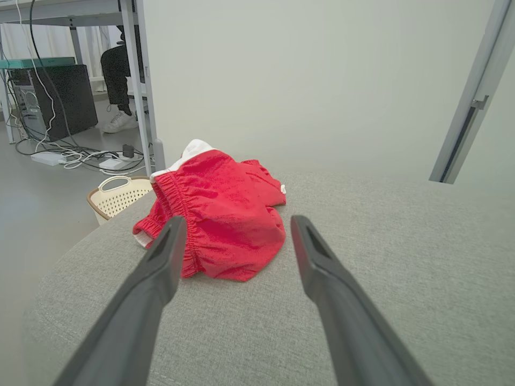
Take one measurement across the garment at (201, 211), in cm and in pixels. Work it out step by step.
Actual size ~ 14.2 cm
Edges: (156, 196), (284, 241)
Size in pixels = sqrt((284 - 156)**2 + (241 - 196)**2) = 136 px
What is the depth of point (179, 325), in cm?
22.7
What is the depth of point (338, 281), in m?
0.072
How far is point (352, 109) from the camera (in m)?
0.784
